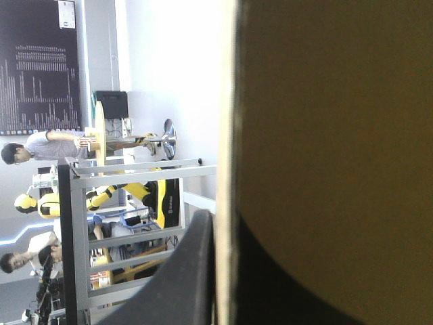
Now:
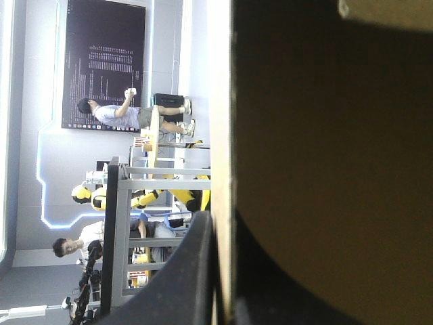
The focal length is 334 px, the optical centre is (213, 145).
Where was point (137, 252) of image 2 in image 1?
[95, 254]
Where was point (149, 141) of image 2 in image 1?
[95, 140]
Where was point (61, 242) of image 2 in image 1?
[8, 258]
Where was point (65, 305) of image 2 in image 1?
[25, 318]
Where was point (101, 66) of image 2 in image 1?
[31, 66]
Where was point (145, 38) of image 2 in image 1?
[77, 34]
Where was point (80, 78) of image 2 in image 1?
[8, 81]
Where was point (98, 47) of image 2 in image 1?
[26, 46]
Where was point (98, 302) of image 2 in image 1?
[60, 310]
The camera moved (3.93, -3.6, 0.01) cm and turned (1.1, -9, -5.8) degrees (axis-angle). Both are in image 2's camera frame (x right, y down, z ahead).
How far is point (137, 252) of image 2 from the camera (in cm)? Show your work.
In image 1: (95, 254)
Lens distortion: small
With the camera's turn undone = (95, 254) rotated by (-1.1, 9, 5.8) degrees = (141, 247)
Parallax in y = 247 - 252 = -5 px, too small to triangulate
Estimated depth: about 387.8 cm
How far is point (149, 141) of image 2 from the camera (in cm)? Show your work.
In image 1: (95, 140)
Lens distortion: small
With the camera's turn undone = (95, 140) rotated by (-1.1, 9, 5.8) degrees = (152, 138)
Parallax in x = 152 - 149 = 3 px, too small to triangulate
Estimated depth: about 340.1 cm
